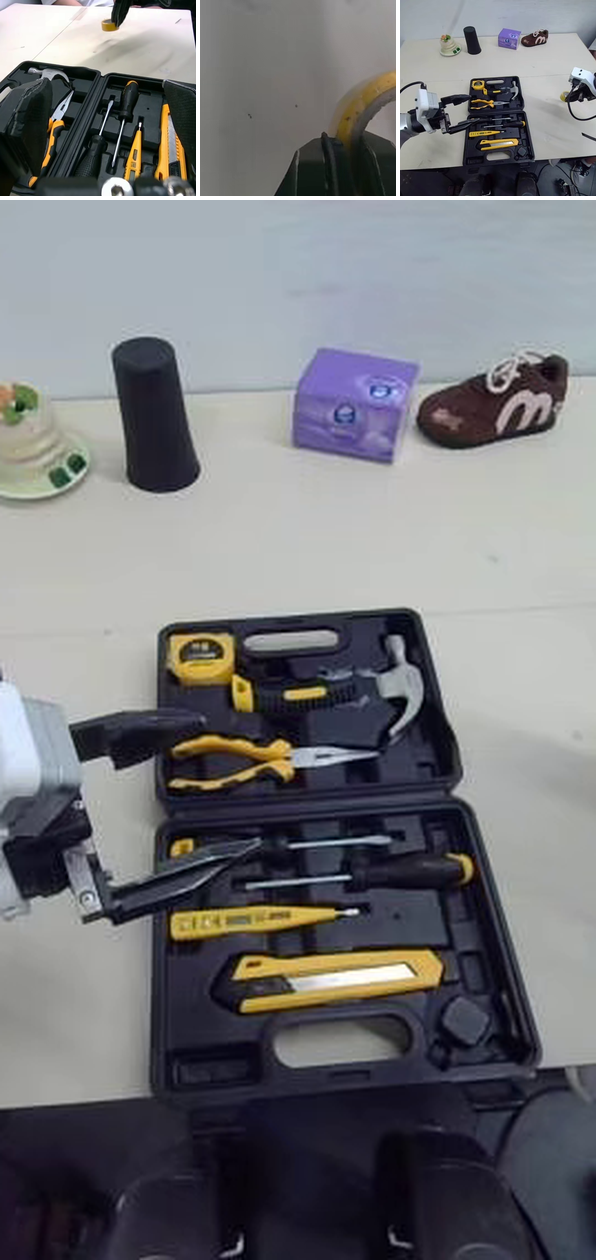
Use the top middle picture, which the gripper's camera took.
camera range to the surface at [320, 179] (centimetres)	6.9
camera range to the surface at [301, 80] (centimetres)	14.5
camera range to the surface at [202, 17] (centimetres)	15.0
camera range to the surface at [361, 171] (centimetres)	8.3
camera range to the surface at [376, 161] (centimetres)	7.4
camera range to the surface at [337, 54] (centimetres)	14.4
